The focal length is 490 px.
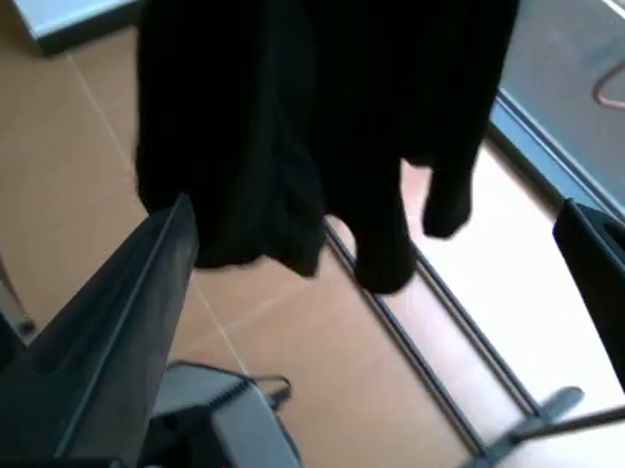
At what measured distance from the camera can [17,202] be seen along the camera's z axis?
53.73 inches

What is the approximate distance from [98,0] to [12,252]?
0.790 meters

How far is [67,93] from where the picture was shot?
4.973 ft

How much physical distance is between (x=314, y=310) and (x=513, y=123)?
2.470 ft

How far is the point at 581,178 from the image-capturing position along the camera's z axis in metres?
1.261

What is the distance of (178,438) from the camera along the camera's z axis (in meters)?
0.891

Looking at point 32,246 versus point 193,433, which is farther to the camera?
point 32,246

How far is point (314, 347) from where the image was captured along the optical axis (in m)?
1.211

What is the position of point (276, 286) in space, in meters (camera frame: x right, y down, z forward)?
(-0.091, 0.133, 1.271)

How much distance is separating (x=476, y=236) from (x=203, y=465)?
854 millimetres

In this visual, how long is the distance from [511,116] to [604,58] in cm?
31.9

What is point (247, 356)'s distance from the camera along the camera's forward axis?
120.0 centimetres

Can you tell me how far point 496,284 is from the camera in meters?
1.233

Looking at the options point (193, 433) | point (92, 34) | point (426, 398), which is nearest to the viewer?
point (193, 433)

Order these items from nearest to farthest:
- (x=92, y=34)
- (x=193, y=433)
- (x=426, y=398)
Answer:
(x=193, y=433) → (x=426, y=398) → (x=92, y=34)

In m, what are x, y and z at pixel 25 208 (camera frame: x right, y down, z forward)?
(-0.763, -0.067, 1.358)

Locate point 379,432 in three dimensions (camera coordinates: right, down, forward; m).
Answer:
(0.154, 0.455, 1.121)

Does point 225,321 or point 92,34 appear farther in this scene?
point 92,34

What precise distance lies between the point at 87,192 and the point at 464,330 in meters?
1.063

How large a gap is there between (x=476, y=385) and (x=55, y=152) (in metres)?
1.288

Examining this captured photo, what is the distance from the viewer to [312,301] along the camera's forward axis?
1.257 meters

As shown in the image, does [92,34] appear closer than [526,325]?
No

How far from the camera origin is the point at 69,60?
1.543 meters
